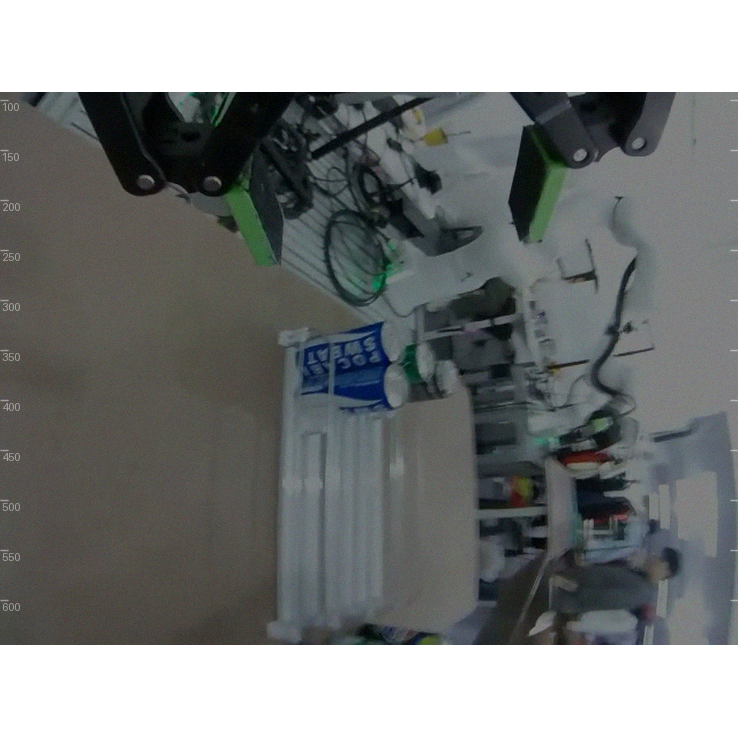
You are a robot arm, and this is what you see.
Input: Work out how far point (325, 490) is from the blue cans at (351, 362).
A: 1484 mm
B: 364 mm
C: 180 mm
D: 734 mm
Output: C
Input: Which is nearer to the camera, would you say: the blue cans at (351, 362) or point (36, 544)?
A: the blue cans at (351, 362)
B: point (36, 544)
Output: B
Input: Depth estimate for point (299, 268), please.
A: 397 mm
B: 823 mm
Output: B
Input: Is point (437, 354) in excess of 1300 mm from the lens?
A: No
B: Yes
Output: B
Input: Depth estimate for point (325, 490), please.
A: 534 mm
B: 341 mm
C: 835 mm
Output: A
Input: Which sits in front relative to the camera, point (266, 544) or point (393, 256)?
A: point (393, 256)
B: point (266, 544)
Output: B
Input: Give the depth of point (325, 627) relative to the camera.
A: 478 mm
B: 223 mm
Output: A
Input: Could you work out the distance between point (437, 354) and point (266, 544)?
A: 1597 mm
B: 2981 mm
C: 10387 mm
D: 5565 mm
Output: B
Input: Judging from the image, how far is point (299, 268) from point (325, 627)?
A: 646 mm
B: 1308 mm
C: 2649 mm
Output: A
